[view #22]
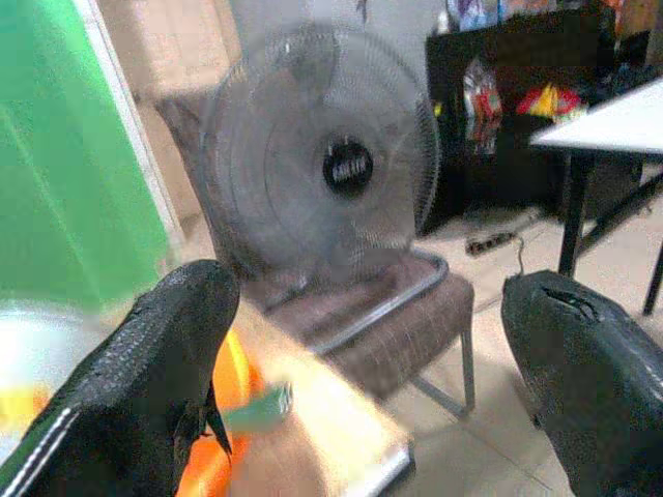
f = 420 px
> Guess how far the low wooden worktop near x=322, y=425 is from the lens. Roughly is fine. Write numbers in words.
twenty-five centimetres
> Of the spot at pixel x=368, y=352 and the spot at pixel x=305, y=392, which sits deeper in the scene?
the spot at pixel x=368, y=352
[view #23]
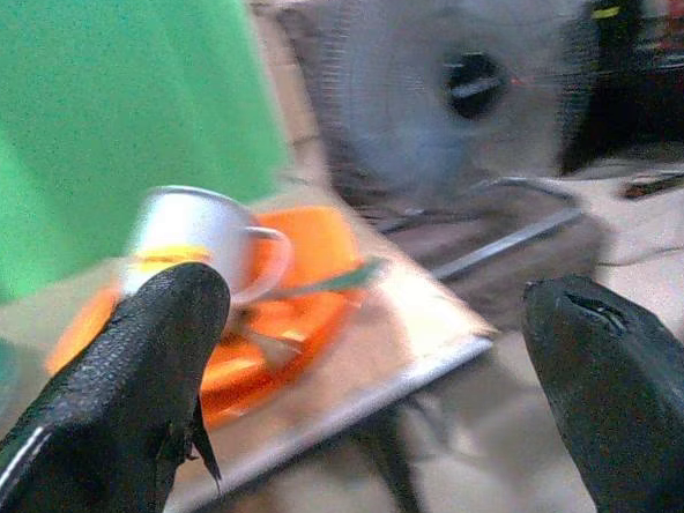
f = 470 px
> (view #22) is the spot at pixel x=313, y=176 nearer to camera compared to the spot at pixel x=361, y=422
no
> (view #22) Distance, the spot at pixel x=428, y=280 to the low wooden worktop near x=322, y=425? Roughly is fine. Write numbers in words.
fifty-seven centimetres
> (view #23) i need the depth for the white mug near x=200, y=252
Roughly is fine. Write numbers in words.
twenty-seven centimetres
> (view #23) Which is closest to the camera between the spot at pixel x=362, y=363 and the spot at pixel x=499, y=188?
the spot at pixel x=362, y=363
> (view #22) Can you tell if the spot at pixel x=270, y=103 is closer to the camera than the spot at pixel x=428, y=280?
yes
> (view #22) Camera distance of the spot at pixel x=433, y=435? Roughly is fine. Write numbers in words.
ninety-four centimetres
